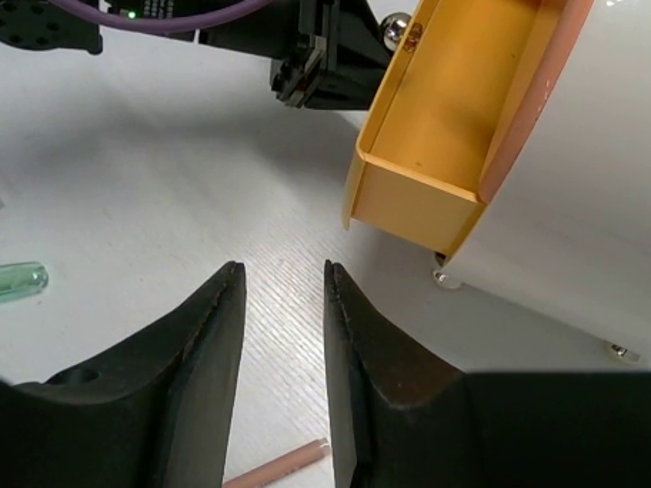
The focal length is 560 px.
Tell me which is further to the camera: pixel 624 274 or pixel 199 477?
pixel 624 274

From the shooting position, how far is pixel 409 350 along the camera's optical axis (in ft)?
0.299

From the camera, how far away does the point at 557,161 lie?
212mm

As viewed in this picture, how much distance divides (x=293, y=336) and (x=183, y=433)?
1.027ft

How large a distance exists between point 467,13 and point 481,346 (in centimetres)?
22.4

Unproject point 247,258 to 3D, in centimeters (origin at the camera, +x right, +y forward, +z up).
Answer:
(-5.7, 40.8, -1.1)

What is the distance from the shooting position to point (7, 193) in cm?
42.1

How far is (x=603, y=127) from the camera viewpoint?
0.663ft

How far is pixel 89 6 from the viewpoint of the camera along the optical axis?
11.12 inches

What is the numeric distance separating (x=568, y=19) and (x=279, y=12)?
18.3cm

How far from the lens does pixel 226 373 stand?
0.384ft

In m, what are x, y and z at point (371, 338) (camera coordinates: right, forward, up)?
(0.008, 0.096, -0.016)

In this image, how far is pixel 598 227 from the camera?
0.227 m

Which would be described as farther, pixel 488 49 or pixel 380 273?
pixel 380 273

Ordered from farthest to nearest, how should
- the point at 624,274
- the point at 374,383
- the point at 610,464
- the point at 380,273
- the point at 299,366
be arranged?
the point at 380,273, the point at 299,366, the point at 624,274, the point at 374,383, the point at 610,464

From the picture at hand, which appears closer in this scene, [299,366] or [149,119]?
[299,366]

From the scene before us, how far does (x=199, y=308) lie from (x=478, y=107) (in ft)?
0.891

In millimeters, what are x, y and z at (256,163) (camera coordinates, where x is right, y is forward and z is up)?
(-55, 439, 64)

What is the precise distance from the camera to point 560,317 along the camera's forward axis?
30.8 centimetres

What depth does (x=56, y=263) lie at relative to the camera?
1.316ft

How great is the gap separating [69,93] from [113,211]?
124mm

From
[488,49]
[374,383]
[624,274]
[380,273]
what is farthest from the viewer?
[380,273]

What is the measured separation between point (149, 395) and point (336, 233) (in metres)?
0.355
